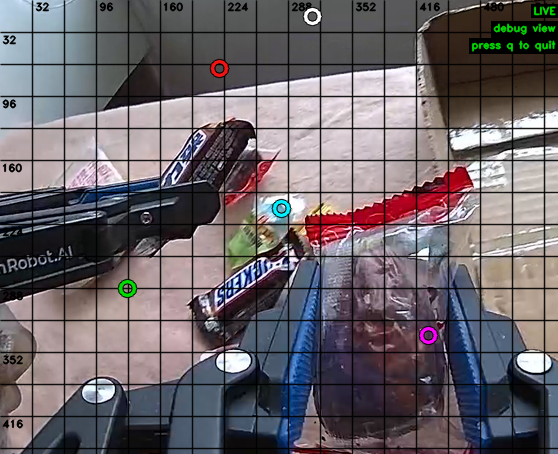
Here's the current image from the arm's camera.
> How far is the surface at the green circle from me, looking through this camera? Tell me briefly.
Roughly 31.5 cm from the viewpoint.
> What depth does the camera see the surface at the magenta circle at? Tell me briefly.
It's about 9.3 cm away.
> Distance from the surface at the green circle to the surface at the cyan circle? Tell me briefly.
~13.1 cm
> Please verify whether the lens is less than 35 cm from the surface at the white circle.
no
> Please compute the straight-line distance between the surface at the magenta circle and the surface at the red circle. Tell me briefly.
Straight line: 93.1 cm.
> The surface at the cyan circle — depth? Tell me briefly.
Roughly 28.4 cm.
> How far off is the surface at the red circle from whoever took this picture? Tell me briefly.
Looks like 93.4 cm.
